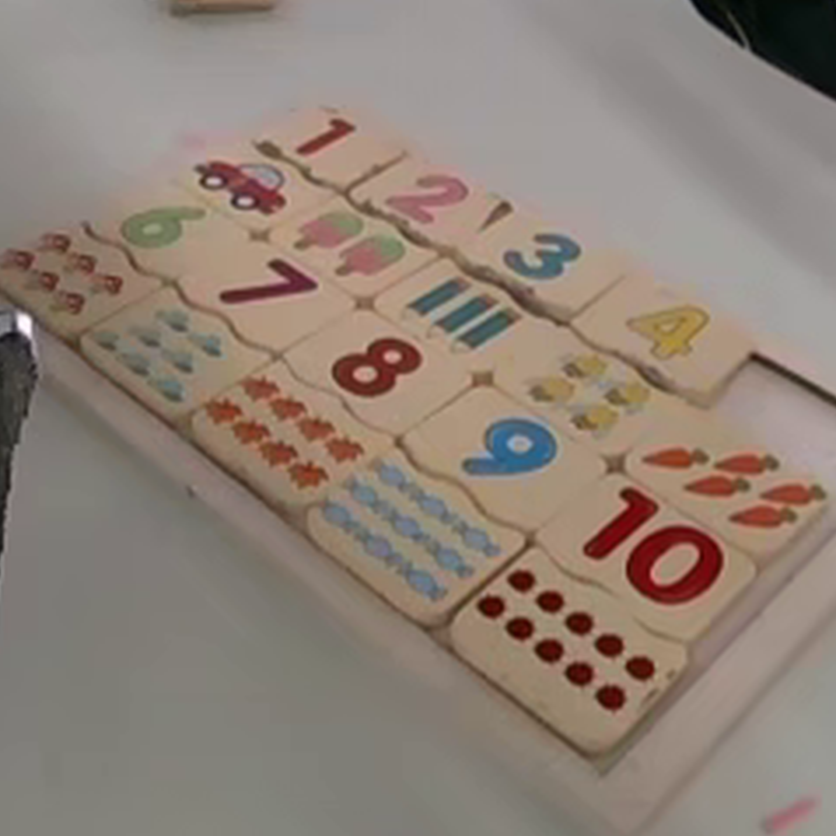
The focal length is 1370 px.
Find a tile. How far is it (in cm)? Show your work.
Pixel: (540, 634)
Endpoints: (487, 588), (648, 712)
Span in pixels = sqrt((648 - 487)**2 + (712 - 588)**2) = 203 px
Actual span ~ 3.6 cm
Distance from the camera = focal length * actual span / span in pixels = 1370 * 3.6 / 203 = 24.3 cm
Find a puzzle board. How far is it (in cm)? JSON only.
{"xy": [564, 487], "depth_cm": 27.3}
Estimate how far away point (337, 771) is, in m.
0.224
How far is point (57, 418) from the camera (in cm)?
28.8
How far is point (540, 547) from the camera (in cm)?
26.1
